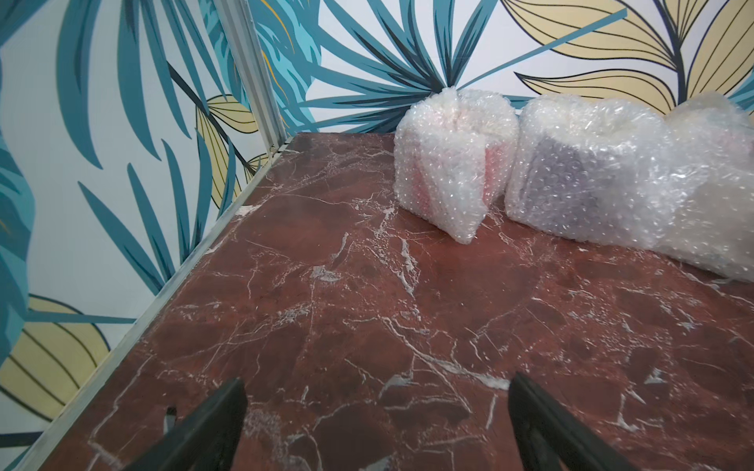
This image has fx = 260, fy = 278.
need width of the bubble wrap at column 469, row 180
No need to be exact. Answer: Somewhere near 119 millimetres.
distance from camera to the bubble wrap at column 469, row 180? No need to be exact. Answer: About 199 millimetres from the camera.
